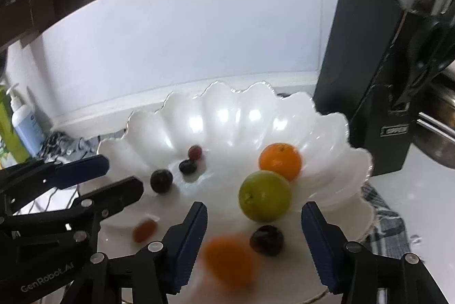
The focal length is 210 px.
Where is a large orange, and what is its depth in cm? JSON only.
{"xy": [278, 158], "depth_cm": 21.6}
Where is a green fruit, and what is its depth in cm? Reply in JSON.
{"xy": [265, 193], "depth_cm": 17.3}
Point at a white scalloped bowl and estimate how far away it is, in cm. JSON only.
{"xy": [233, 125], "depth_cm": 29.0}
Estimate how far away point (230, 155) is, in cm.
27.1
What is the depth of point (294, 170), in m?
0.217
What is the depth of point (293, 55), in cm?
32.2
